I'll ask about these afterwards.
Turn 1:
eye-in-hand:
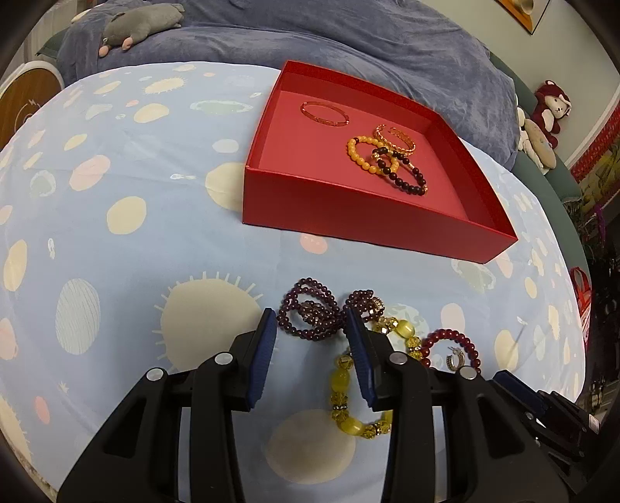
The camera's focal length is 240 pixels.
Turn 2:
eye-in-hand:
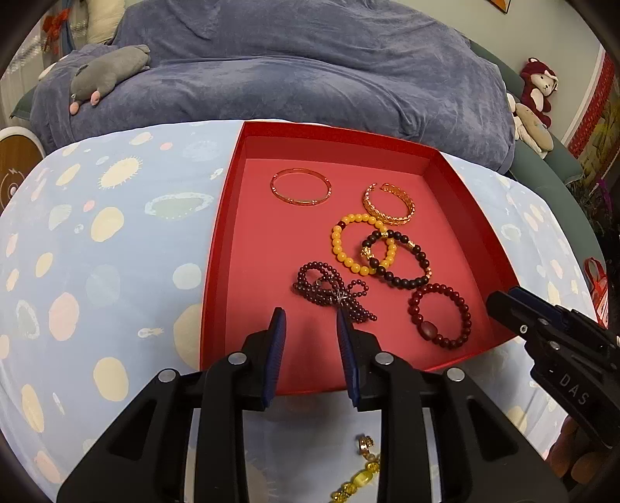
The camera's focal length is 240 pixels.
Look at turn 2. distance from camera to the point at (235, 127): 299mm
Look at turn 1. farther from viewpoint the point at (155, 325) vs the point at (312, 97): The point at (312, 97)
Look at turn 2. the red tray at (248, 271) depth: 176mm
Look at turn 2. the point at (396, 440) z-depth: 42mm
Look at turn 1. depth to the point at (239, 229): 152mm
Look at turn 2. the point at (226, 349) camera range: 140mm
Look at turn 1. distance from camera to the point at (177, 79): 245mm
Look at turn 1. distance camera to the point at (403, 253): 179mm
